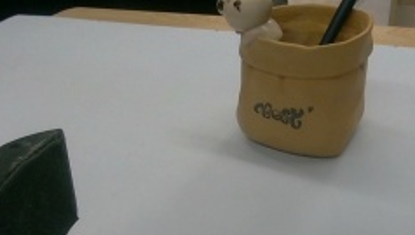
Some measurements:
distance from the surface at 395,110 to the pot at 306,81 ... 3.9 in.
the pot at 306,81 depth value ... 8.2 in.
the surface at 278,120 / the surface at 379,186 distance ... 2.7 in.
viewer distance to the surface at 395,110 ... 10.4 in.
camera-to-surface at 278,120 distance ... 9.0 in.
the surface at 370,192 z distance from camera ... 8.0 in.
